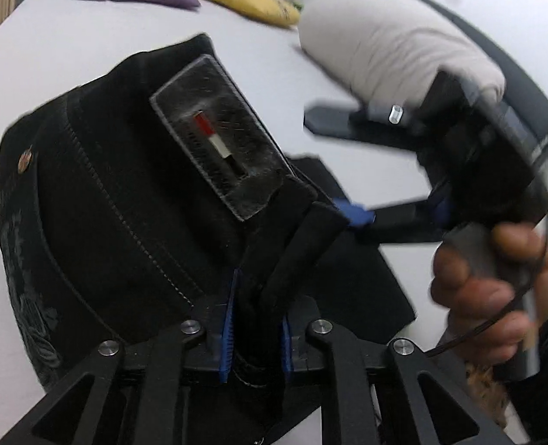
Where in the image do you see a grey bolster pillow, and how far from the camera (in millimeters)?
(394, 42), 562 millimeters

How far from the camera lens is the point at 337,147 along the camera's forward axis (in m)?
0.460

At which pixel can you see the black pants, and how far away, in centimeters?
(124, 230), 13.6 centimeters

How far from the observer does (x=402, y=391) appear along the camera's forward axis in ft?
0.180

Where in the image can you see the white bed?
(23, 69)

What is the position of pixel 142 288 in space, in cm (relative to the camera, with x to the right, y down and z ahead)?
(-7.2, 3.7, 13.3)

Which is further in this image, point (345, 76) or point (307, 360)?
point (345, 76)

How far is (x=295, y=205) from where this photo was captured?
0.092 meters

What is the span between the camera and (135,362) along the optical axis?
6.2 centimetres

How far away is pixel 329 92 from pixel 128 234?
653mm

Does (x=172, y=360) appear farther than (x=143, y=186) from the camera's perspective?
No

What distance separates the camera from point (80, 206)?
0.131 meters

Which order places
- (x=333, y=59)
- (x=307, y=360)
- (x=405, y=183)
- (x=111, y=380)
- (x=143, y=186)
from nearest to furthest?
1. (x=111, y=380)
2. (x=307, y=360)
3. (x=143, y=186)
4. (x=405, y=183)
5. (x=333, y=59)

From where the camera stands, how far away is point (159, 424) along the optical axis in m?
0.042

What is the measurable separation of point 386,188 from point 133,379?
478 mm

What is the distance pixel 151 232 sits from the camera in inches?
5.60

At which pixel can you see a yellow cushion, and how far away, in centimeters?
(250, 3), 85.7 centimeters

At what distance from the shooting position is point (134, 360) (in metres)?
0.063

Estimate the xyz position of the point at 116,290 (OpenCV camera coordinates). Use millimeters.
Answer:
(-86, 39, 127)

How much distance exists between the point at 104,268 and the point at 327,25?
2.843 feet
